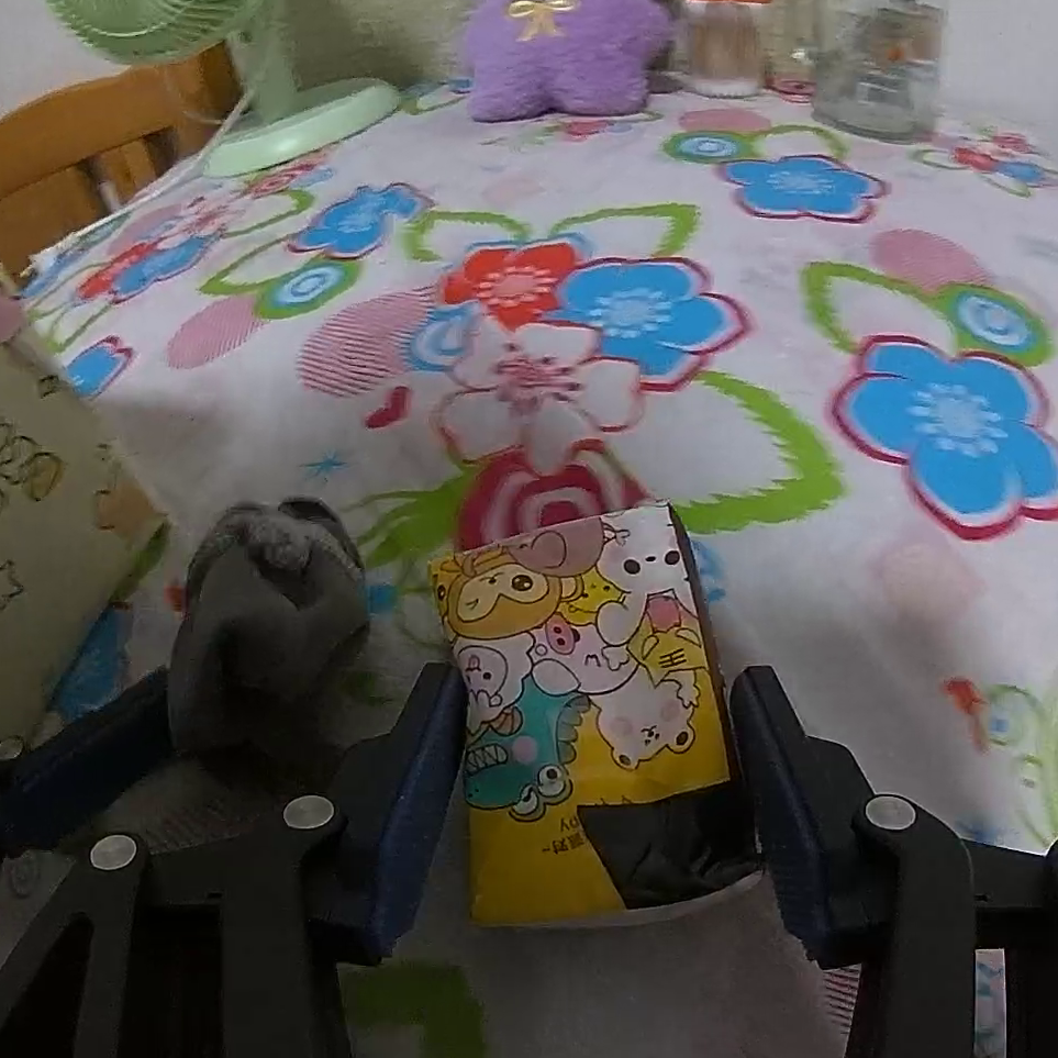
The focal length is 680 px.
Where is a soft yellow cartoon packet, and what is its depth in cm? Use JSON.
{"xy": [605, 803], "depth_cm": 10.0}
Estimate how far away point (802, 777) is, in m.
0.085
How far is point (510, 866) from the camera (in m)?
0.095
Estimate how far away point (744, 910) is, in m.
0.108
